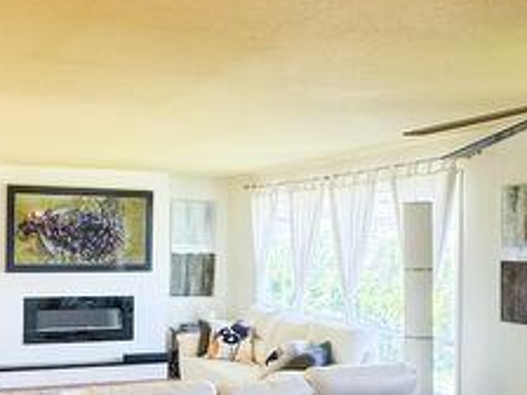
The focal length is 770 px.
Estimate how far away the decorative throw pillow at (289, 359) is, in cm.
614.8
